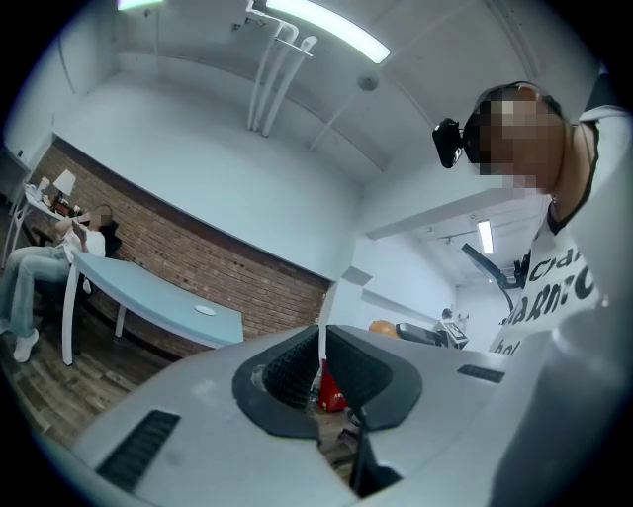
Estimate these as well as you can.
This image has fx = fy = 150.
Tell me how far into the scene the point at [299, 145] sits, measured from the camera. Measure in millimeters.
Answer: 1891 millimeters
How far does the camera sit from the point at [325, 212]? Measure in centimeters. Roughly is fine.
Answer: 194 centimeters
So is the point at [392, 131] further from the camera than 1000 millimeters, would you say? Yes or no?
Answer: yes
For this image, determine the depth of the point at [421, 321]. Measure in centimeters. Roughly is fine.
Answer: 309 centimeters
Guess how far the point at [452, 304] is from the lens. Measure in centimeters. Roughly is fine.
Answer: 418 centimeters
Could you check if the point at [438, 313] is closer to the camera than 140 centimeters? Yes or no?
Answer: no
